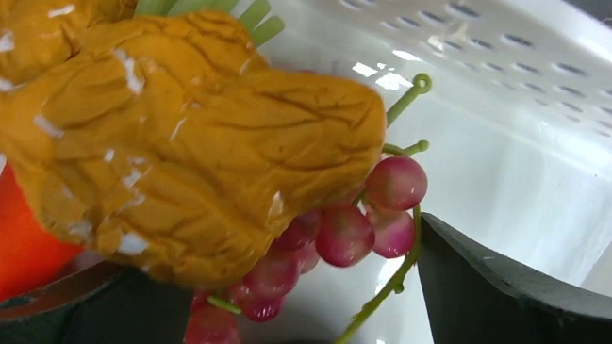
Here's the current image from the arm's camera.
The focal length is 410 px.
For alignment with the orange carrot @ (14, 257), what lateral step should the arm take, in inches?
3.8 inches to the left
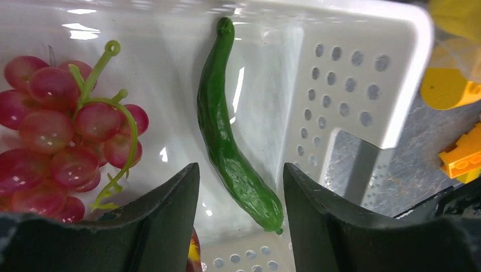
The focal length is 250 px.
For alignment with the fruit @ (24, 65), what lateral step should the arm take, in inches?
3.9 inches to the left
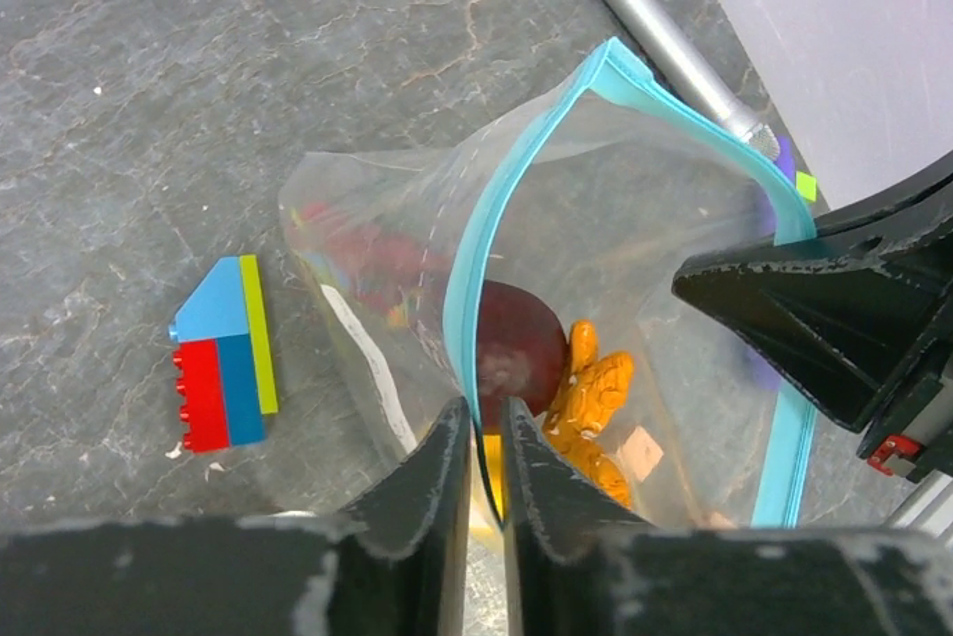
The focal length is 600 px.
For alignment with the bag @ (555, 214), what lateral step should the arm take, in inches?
2.1 inches to the right
